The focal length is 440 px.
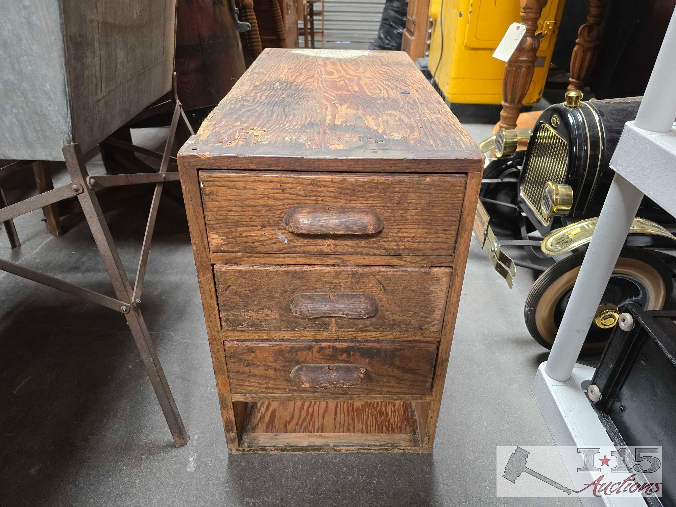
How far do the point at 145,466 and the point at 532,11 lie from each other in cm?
195

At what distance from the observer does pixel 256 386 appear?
827 millimetres

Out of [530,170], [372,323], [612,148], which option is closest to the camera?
[372,323]

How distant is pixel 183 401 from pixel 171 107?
94cm

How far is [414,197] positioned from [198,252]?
33 cm

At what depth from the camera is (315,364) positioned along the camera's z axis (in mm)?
806

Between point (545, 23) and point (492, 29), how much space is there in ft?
2.83

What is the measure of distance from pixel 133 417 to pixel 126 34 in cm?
84

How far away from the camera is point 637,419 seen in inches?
32.2

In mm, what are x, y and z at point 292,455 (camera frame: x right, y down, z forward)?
(-99, 444, 958)

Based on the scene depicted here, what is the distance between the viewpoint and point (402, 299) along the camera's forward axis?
2.36ft

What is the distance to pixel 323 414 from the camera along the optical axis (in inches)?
40.4

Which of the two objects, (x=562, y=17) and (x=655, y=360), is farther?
(x=562, y=17)

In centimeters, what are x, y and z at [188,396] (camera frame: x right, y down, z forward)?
(-37, 36, 109)

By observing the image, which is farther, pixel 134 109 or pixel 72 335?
pixel 72 335

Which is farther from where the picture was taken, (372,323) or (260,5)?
(260,5)

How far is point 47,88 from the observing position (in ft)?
2.15

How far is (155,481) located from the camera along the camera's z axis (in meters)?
0.90

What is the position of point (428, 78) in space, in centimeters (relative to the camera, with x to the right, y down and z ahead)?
(75, -146, 363)

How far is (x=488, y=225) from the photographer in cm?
137

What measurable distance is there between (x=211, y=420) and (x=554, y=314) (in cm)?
93

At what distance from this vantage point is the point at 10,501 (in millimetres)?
864

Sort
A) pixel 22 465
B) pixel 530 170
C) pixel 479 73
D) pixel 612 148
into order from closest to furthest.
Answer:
pixel 22 465 < pixel 612 148 < pixel 530 170 < pixel 479 73
